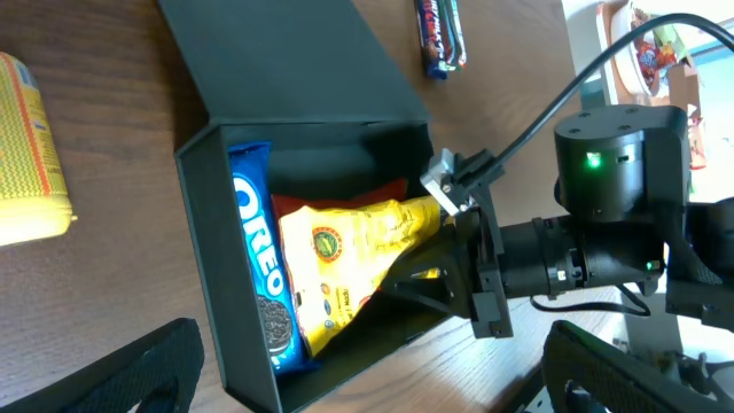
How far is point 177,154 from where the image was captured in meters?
0.26

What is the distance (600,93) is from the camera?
105.2cm

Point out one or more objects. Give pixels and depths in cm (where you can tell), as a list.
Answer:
- Oreo packet (258, 264)
- container (212, 231): 24.6 cm

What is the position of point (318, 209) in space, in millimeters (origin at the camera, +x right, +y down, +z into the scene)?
(-39, 1, 283)

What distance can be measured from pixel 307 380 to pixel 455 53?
17.04 inches

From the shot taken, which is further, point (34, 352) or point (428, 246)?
point (428, 246)

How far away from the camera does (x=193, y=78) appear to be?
21.5 centimetres

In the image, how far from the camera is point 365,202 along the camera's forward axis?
1.078ft

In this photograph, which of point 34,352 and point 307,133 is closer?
point 34,352

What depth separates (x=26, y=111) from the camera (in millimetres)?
181

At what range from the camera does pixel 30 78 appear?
191 mm

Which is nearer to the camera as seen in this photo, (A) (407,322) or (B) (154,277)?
(B) (154,277)

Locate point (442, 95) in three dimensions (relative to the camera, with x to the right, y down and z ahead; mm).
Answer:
(97, -149, 498)

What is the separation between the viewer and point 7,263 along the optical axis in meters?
0.21

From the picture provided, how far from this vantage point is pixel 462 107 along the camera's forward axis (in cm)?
52.8

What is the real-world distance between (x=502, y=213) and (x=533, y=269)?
1.058 feet

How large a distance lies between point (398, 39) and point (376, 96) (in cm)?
17.8

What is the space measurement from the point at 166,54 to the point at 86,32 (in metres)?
0.05
